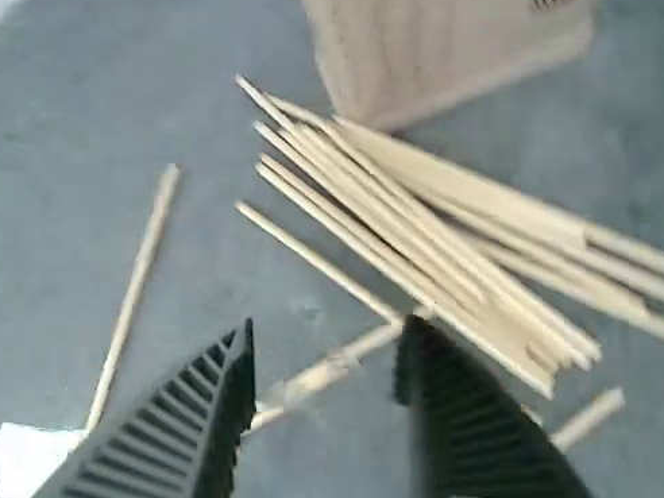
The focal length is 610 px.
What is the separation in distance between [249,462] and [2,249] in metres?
0.205

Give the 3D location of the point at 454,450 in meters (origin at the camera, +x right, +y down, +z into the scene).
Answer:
(0.018, 0.029, 0.091)

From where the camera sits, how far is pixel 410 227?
12.72 inches

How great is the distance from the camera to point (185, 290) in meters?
0.345

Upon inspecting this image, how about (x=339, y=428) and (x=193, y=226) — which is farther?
(x=193, y=226)

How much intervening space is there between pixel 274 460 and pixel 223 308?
3.36 inches

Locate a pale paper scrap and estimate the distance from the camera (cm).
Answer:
[24,458], 34.2 cm

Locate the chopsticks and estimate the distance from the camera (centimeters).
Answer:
[440, 253], 31.8 centimeters

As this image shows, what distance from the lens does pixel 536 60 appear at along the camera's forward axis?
1.083 ft

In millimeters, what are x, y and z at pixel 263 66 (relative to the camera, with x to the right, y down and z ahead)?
(-42, -111, 369)

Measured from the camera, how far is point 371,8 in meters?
0.239

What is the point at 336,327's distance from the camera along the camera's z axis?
325 millimetres

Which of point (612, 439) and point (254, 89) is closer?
point (612, 439)

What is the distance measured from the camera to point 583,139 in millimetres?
324

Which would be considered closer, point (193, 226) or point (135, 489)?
point (135, 489)

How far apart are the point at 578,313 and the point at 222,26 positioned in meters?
0.267

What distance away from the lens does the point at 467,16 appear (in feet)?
0.872

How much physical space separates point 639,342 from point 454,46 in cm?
16.5

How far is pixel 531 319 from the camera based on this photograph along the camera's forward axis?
0.994ft
